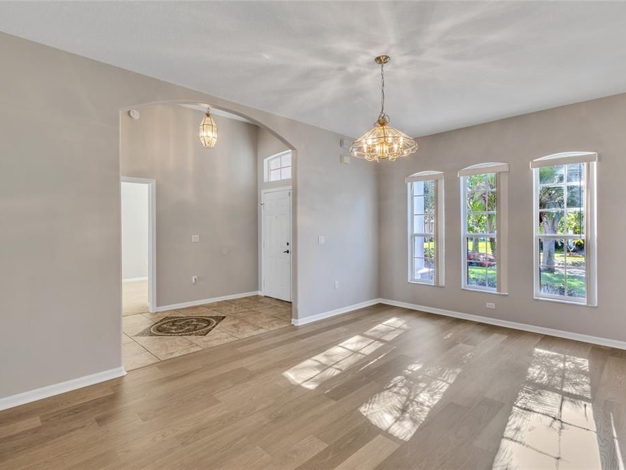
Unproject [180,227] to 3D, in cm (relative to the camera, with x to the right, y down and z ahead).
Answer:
(-235, -14, 598)

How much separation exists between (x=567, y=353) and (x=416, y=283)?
93.1 inches

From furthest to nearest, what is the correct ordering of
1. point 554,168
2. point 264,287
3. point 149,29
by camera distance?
point 264,287 > point 554,168 > point 149,29

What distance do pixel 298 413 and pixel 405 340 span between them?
2035 millimetres

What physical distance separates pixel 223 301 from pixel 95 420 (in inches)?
153

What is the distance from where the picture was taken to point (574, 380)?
294cm

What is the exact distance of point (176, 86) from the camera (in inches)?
144

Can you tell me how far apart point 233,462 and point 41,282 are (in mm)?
2252

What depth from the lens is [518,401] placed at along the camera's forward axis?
2.63 m

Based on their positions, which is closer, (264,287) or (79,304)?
(79,304)

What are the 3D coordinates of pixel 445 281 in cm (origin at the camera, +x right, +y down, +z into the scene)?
(216, 76, 525)

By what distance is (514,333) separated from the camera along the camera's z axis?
4.29 m

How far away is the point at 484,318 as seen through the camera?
4826 millimetres

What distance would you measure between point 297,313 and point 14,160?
349cm

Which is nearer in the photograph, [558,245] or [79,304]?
[79,304]

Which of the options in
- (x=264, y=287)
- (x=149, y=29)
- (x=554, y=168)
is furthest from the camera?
(x=264, y=287)

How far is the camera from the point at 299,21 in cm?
249

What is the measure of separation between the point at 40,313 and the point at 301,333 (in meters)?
2.76

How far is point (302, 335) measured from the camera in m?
4.39

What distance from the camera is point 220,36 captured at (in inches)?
107

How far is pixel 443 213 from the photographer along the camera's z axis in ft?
17.3

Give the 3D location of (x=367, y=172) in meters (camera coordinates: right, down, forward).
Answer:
(1.00, -1.14, 5.97)

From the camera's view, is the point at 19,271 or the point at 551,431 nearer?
the point at 551,431
